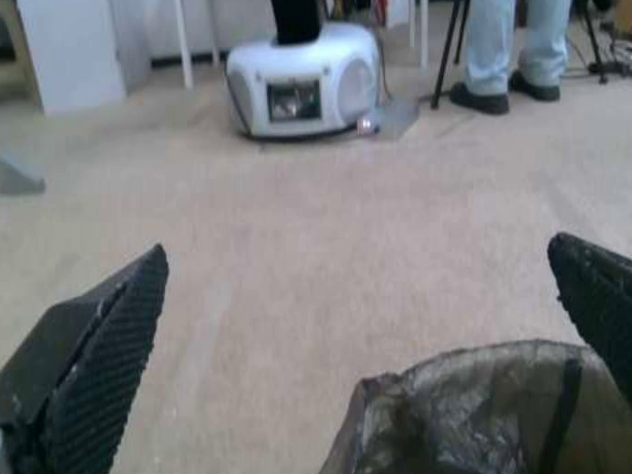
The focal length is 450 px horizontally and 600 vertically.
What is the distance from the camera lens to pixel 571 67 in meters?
1.747

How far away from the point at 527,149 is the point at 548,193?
0.715ft

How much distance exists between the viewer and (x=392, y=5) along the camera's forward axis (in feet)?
8.823

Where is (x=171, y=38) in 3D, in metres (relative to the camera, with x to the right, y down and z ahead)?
(-0.755, -0.781, 2.342)

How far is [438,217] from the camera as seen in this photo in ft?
2.996

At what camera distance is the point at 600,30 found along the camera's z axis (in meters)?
2.069

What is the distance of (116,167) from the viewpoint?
128.5 centimetres

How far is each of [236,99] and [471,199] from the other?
2.507 feet

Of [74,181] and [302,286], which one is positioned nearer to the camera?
[302,286]

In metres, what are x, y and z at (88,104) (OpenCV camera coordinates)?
(-0.964, -0.423, 1.901)

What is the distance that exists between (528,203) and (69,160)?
127.8 cm

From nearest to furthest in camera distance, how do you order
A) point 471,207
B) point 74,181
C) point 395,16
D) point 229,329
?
point 229,329
point 471,207
point 74,181
point 395,16

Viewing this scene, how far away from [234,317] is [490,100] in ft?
3.474

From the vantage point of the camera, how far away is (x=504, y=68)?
1376 mm

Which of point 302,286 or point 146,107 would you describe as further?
point 146,107

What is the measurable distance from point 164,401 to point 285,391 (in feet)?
0.522

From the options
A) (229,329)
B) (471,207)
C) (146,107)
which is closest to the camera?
(229,329)

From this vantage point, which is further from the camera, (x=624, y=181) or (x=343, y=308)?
(x=624, y=181)

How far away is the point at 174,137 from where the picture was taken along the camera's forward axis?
57.00 inches

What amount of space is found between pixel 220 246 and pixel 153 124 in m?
0.846

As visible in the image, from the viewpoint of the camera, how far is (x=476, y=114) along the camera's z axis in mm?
1411

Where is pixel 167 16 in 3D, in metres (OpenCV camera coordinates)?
(-0.761, -0.848, 2.299)

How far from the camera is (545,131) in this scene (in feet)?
4.122
